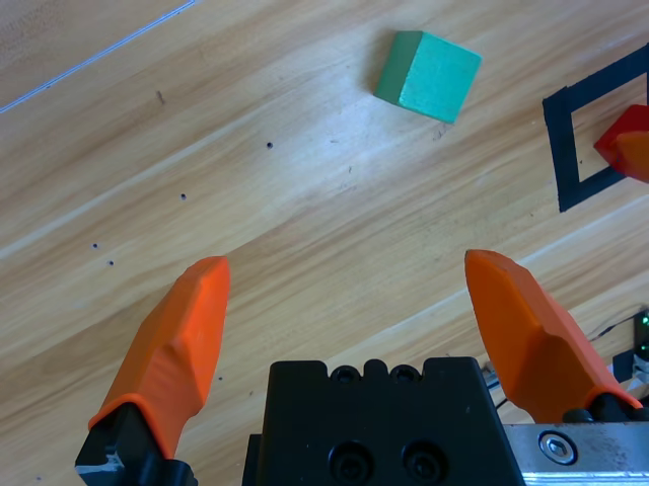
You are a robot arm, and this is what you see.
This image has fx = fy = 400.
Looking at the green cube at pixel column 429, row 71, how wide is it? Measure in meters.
0.053 meters

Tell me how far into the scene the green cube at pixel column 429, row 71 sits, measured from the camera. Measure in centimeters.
22.1 centimeters

